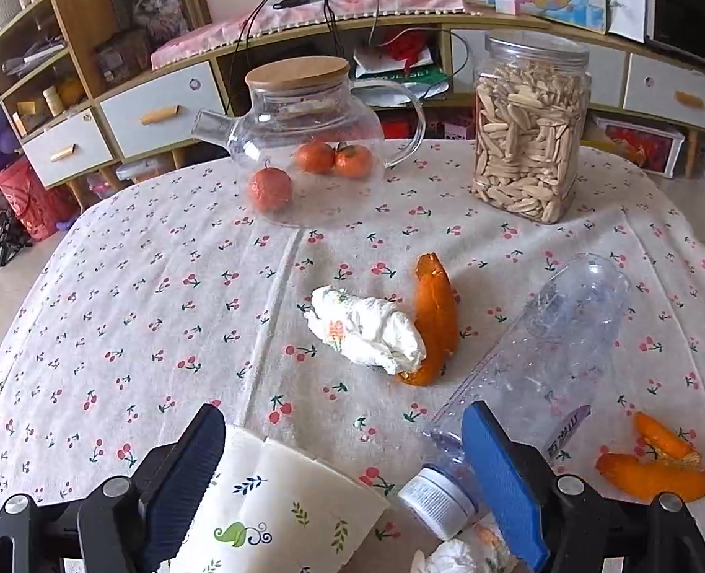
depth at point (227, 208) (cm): 36.5
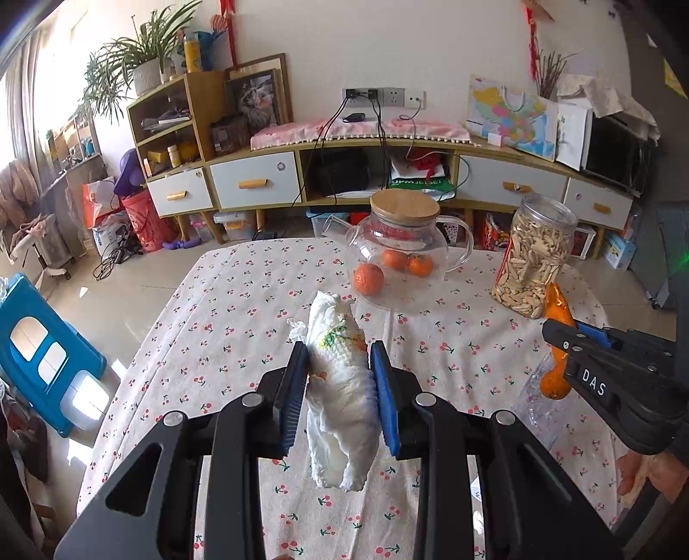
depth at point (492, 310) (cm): 32.1
